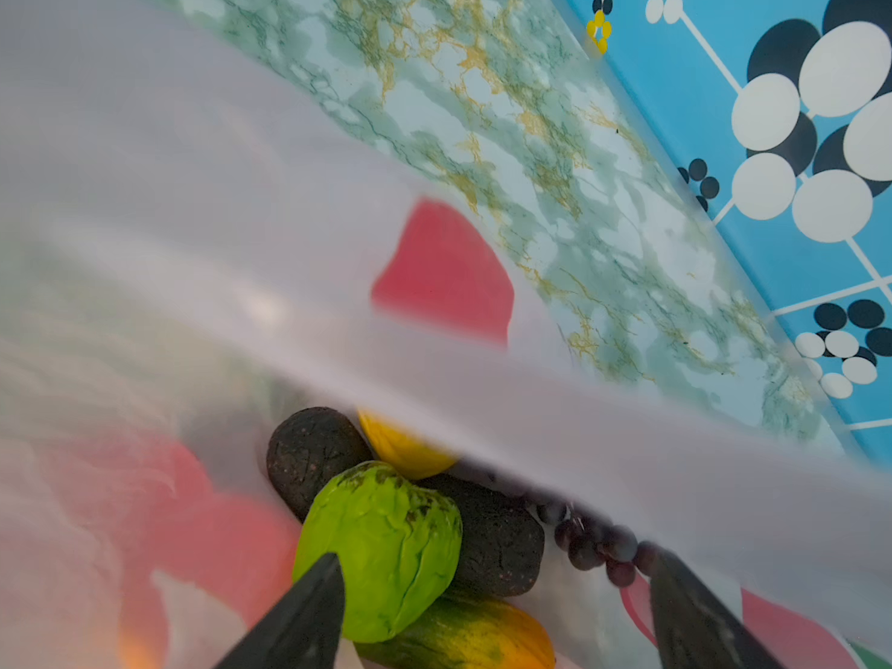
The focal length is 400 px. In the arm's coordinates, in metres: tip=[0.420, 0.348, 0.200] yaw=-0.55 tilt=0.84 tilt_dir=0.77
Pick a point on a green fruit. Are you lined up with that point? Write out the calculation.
Green fruit: at (381, 549)
Going straight down, the gripper lands at: (430, 538)
Gap right in the image ≈ -0.021 m
Gap up in the image ≈ -0.004 m
Image right, in the arm's axes = (cos(yaw), sin(yaw)) = (cos(-0.55), sin(-0.55)) = (0.853, -0.523)
Image up, in the arm's axes = (-sin(yaw), cos(yaw)) = (0.523, 0.853)
Move = gap right × image right + gap up × image up = -0.021 × (0.853, -0.523) + (-0.004) × (0.523, 0.853) = (-0.020, 0.008) m
Target = tip + move = (0.420, 0.348) + (-0.020, 0.008) = (0.400, 0.356) m
Distance to move = √((-0.020)² + 0.008²) = 0.022 m
Lined up (within 0.02 m)? 0.022 ≥ 0.02, so no
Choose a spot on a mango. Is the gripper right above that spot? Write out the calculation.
Mango: at (468, 649)
Going straight down, the gripper lands at: (430, 538)
Gap right in the image ≈ 0.026 m
Gap up in the image ≈ -0.050 m
Image right, in the arm's axes = (cos(yaw), sin(yaw)) = (cos(-0.55), sin(-0.55)) = (0.853, -0.523)
Image up, in the arm's axes = (-sin(yaw), cos(yaw)) = (0.523, 0.853)
Move = gap right × image right + gap up × image up = 0.026 × (0.853, -0.523) + (-0.050) × (0.523, 0.853) = (-0.004, -0.056) m
Target = tip + move = (0.420, 0.348) + (-0.004, -0.056) = (0.416, 0.292) m
Distance to move = √((-0.004)² + (-0.056)²) = 0.056 m
Lined up (within 0.02 m)? 0.056 ≥ 0.02, so no
